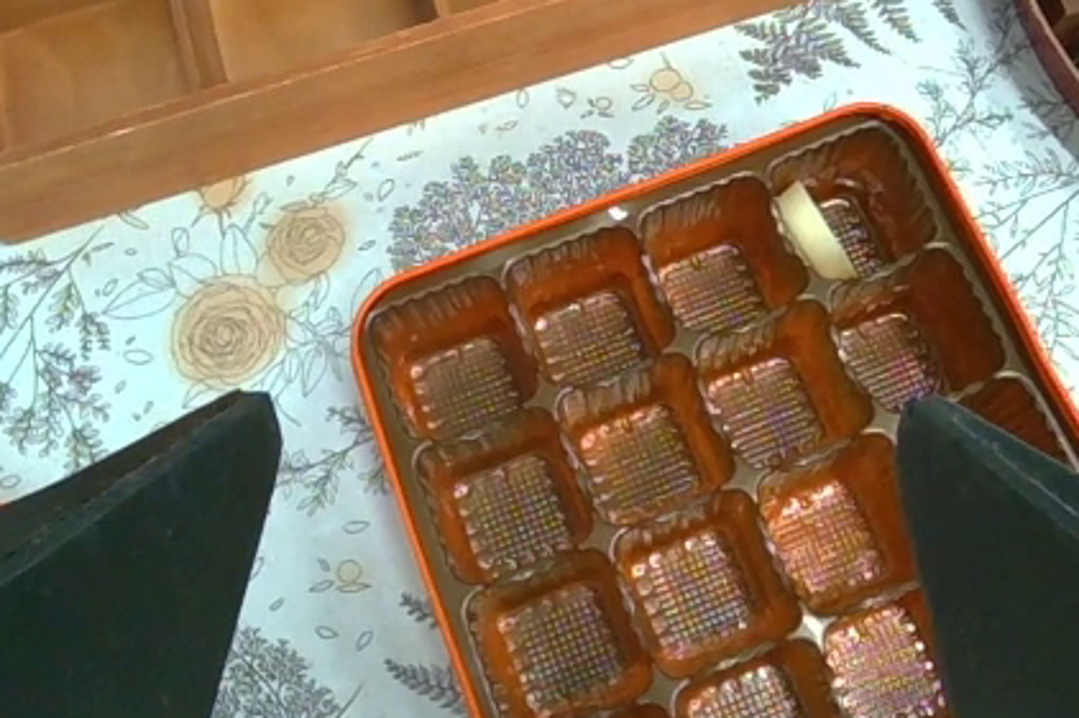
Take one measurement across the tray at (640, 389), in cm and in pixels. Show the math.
True size: about 18.2 cm
Opposite edges: (443, 623), (1061, 391)
Apparent size = sqrt((1061 - 443)^2 + (623 - 391)^2) = 660 px
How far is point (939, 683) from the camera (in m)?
0.33
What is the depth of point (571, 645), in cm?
33.3
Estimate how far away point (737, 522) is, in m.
0.33
